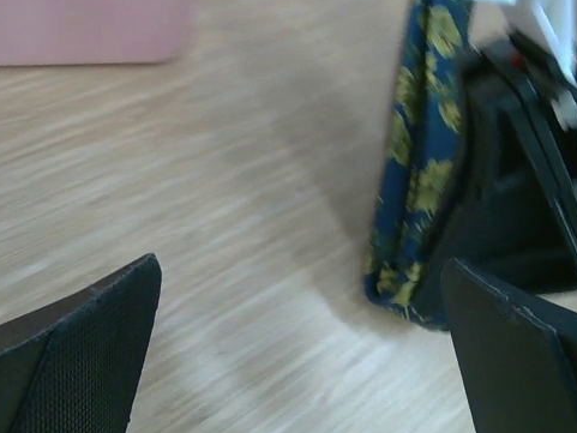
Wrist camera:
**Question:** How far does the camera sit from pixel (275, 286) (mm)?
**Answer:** Its depth is about 267mm.

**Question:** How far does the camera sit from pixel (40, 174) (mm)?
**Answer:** Its depth is about 256mm.

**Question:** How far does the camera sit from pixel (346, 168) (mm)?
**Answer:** Its depth is about 304mm.

